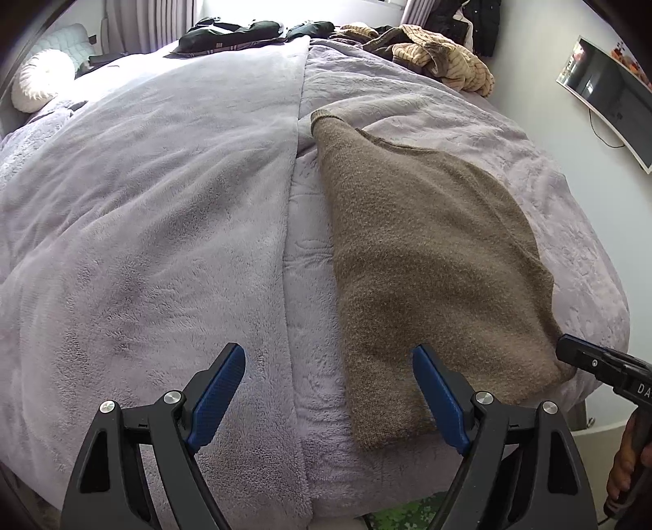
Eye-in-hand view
**Question:** If I drew a straight line from the surface at (x=514, y=358) to the surface at (x=471, y=338), how long would it be?
**Answer:** 4.0 cm.

**Question:** Determine whether the surface at (x=314, y=272) is positioned at a distance of less than 8 cm from the camera. (Y/N)
**Answer:** N.

**Question:** Which of the surface at (x=263, y=124) or the surface at (x=431, y=280) is the shorter distance from the camera?
**Answer:** The surface at (x=431, y=280).

**Question:** The surface at (x=204, y=190) and the surface at (x=465, y=144): which of them is farther from the lens?
**Answer:** The surface at (x=465, y=144).

